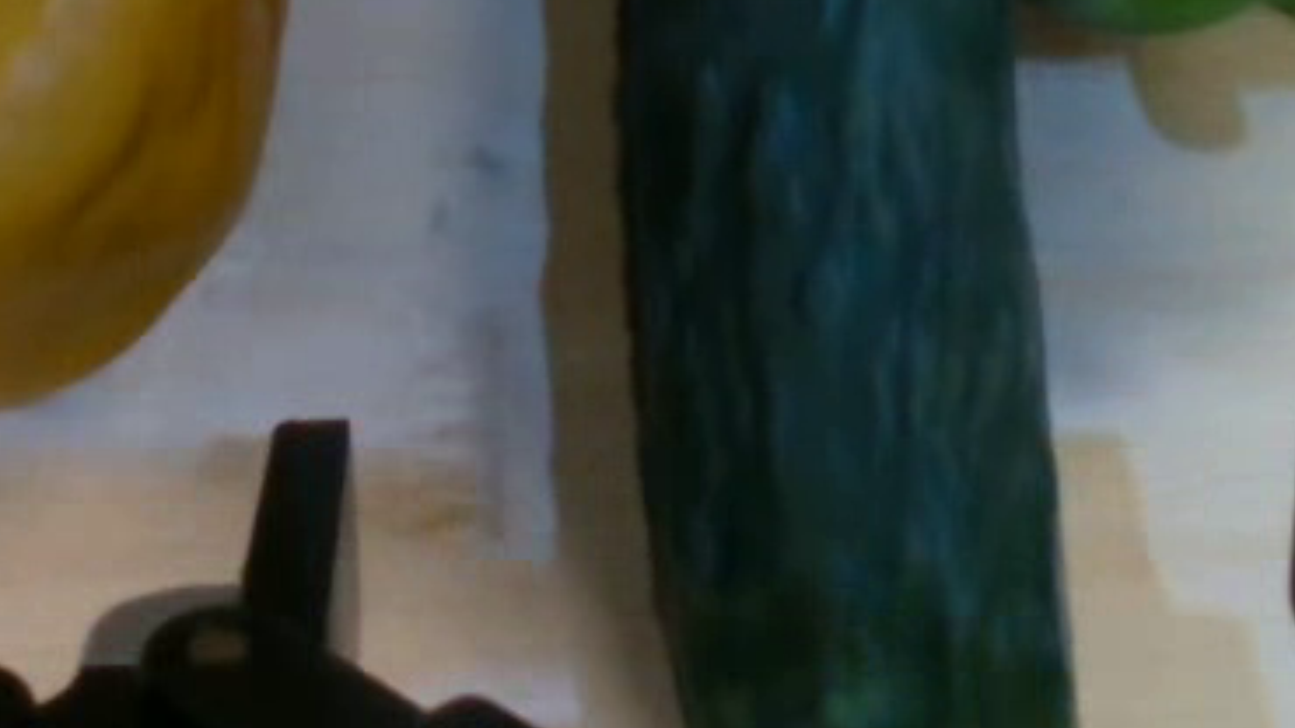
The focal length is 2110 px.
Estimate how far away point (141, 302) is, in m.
0.183
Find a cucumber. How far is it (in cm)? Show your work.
Position in the image: (827, 253)
Edges: (619, 57), (1010, 28)
Apparent size = sqrt((1010 - 619)^2 + (57 - 28)^2) = 392 px
Physical size ≈ 3.6 cm
Distance from the camera = focal length * physical size / apparent size = 2110 * 3.6 / 392 = 19.4 cm
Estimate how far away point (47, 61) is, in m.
0.165
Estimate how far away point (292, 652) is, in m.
0.125
